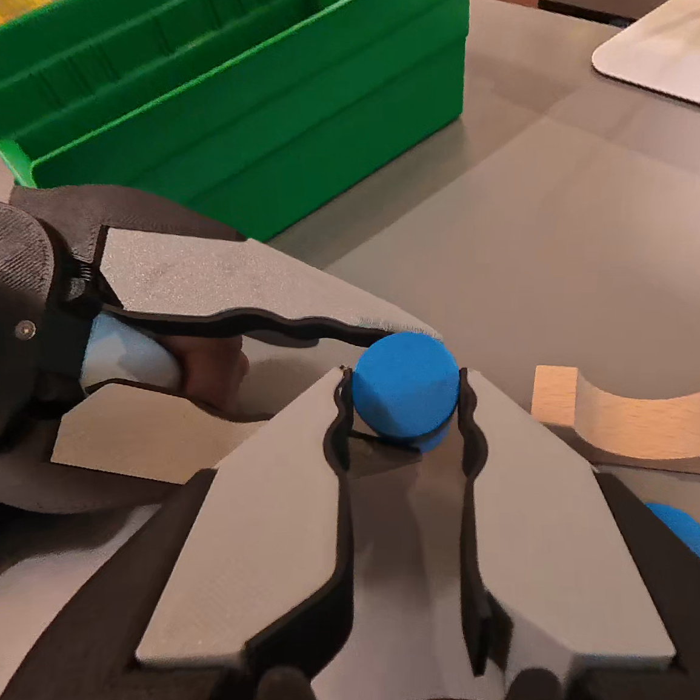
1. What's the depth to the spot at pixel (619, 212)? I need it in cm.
28.6
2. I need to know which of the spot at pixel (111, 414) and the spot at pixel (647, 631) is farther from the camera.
spot at pixel (111, 414)
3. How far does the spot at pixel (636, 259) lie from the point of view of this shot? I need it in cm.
26.1
